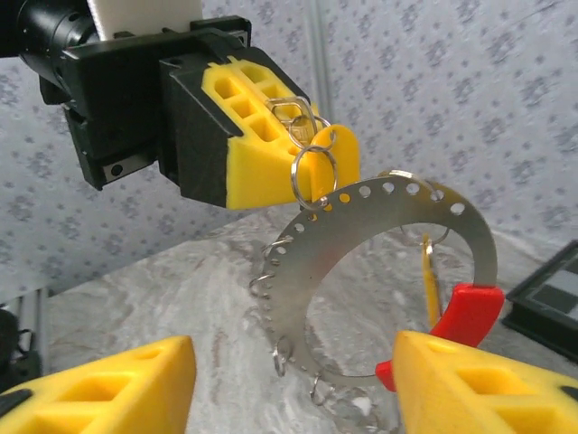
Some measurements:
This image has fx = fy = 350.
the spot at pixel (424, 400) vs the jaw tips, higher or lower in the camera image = lower
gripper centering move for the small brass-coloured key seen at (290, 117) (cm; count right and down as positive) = (0, -5)
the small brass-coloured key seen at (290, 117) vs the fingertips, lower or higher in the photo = higher
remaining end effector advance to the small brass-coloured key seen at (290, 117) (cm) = 8
